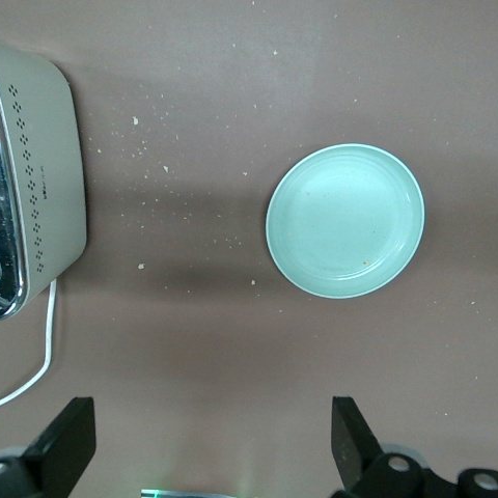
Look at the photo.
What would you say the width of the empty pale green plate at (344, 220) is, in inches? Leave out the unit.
7.9
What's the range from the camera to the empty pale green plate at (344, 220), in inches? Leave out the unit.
20.5
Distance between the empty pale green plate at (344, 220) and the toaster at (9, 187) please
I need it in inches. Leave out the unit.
14.9
